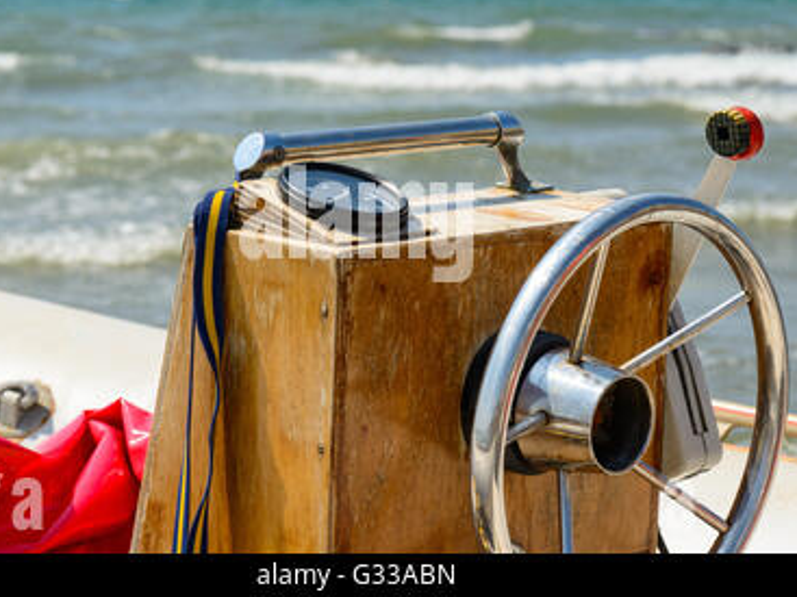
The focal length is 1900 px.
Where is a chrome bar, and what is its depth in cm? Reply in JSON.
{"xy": [387, 144], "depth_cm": 169.8}
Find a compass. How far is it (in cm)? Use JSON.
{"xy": [346, 198], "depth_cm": 160.4}
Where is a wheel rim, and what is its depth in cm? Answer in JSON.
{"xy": [541, 305], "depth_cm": 144.8}
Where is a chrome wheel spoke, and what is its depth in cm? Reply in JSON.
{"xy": [685, 333], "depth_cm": 160.7}
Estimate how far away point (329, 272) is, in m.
1.514
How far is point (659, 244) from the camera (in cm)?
175.1
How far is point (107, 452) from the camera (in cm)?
194.5
